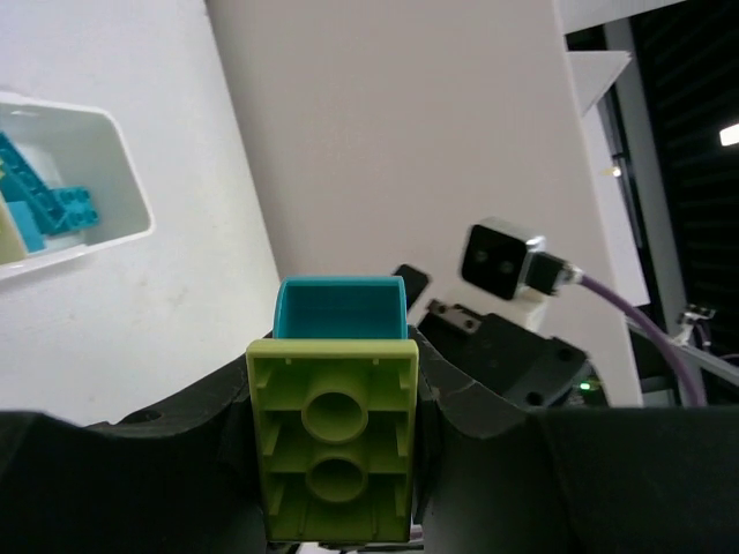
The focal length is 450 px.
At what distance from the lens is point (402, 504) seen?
0.322ft

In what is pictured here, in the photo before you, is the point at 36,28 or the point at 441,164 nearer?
the point at 36,28

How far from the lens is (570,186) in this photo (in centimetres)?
72.4

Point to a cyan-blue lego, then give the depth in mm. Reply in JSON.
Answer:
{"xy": [340, 309], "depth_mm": 121}

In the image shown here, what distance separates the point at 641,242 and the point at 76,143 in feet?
12.792

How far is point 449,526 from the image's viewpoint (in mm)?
73

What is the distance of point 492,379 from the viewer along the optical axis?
0.742 ft

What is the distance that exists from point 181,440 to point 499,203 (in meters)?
0.743

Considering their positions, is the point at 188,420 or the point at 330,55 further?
the point at 330,55

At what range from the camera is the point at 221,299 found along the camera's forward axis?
22.13 inches

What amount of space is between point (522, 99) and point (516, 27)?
113 millimetres

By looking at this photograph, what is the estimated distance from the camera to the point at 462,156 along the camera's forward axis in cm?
74.5

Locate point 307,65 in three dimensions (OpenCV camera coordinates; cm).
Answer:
(-11.0, -37.4, 76.8)

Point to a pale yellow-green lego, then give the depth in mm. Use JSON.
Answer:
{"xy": [333, 439], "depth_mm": 92}

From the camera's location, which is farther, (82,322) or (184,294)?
(184,294)

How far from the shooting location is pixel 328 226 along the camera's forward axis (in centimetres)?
79.4

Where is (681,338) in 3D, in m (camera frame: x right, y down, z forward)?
(0.979, 0.174, 1.411)

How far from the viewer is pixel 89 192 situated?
35.3 cm

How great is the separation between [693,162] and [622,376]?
3.220 meters
